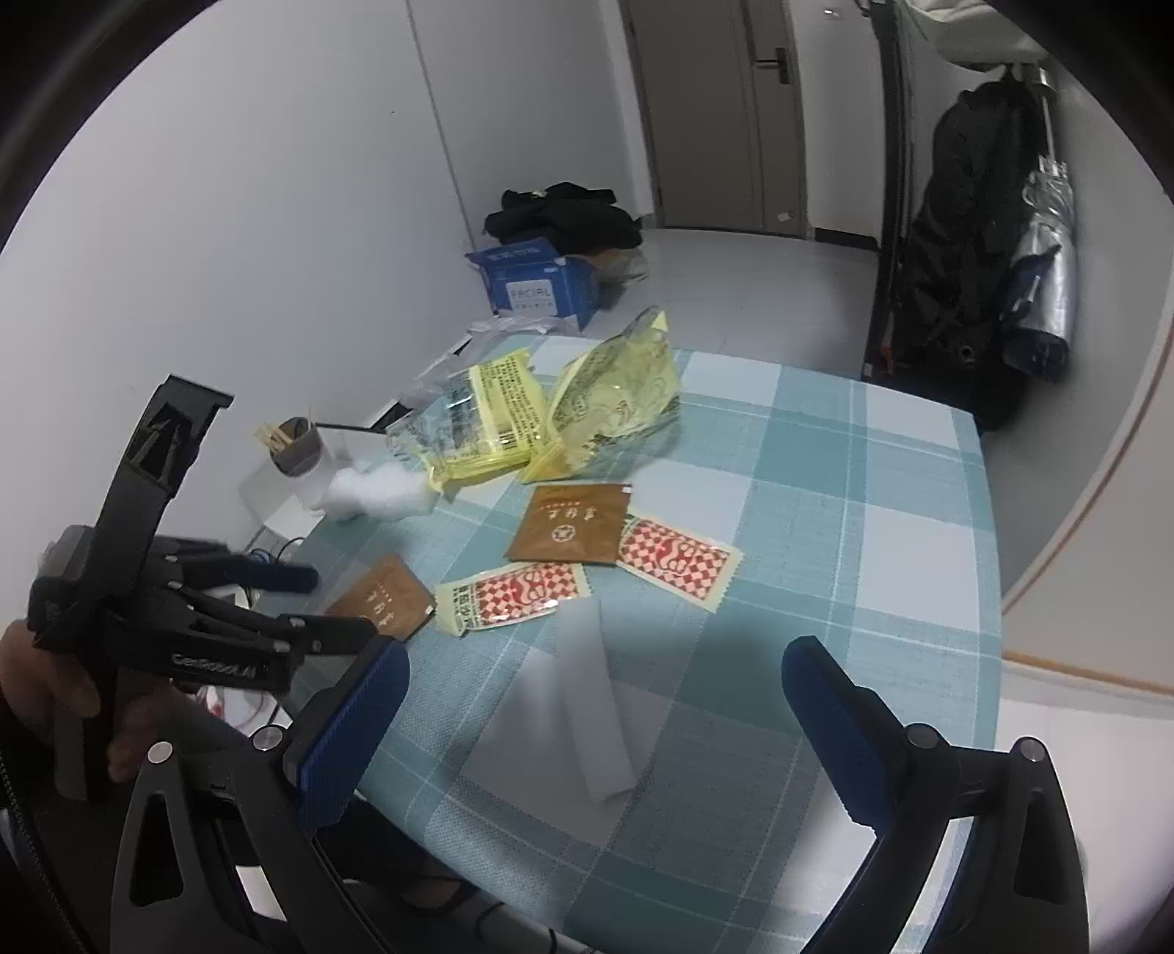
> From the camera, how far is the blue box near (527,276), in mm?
1144 millimeters
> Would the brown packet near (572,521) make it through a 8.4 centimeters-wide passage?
Yes
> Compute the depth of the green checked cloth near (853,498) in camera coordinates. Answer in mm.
221 millimeters
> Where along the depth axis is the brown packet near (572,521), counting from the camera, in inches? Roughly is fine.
9 inches
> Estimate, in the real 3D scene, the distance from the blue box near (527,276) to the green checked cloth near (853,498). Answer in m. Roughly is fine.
1.18 meters
